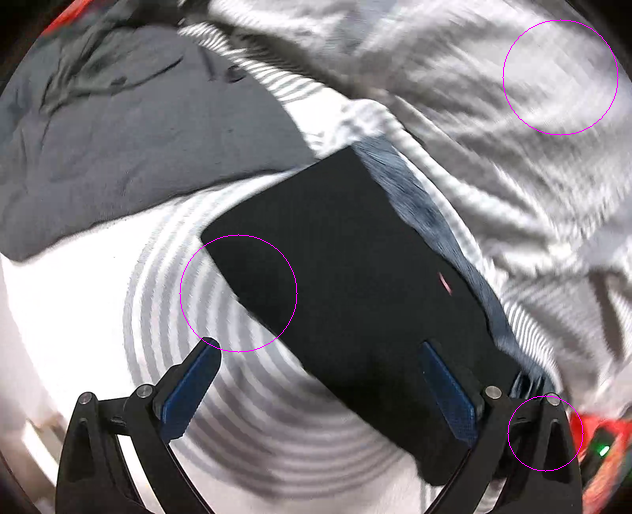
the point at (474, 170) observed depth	23.0 cm
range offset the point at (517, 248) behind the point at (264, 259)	8.0 cm
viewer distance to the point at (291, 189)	19.8 cm
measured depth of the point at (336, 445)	17.7 cm
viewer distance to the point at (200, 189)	18.3 cm
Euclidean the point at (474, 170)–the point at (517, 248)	13.4 cm
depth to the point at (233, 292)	17.8 cm
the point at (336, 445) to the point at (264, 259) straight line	17.3 cm
